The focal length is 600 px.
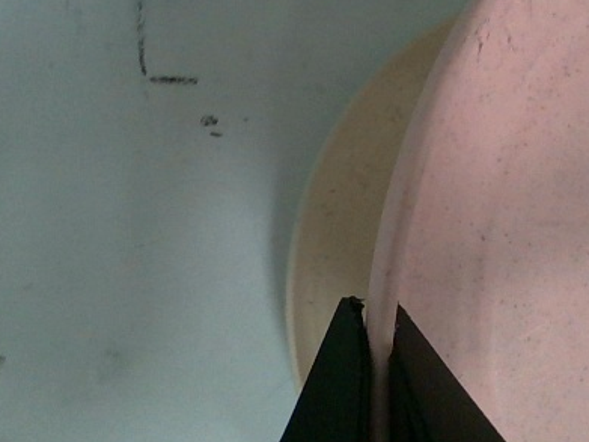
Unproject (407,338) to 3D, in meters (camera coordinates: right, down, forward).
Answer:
(0.016, 0.017, 0.089)

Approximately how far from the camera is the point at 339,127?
7.56 inches

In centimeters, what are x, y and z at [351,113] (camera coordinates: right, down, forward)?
(1.9, -3.5, 19.3)

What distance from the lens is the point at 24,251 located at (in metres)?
0.197

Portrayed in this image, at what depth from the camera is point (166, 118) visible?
209 millimetres

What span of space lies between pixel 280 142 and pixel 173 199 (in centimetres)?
4.4

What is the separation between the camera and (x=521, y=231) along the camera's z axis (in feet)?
0.413

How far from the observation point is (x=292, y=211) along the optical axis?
0.222 metres

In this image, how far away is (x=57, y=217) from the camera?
0.655 feet

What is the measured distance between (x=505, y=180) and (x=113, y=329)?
14.0cm

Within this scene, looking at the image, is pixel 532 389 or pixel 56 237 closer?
pixel 532 389

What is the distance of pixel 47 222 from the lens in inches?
7.82

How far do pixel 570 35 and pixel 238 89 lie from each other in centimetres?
12.1

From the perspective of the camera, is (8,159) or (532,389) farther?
(8,159)

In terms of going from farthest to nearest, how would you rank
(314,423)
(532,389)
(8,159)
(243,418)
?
1. (243,418)
2. (8,159)
3. (532,389)
4. (314,423)

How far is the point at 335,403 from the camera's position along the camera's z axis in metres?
0.077

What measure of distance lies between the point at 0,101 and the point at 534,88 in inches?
6.41
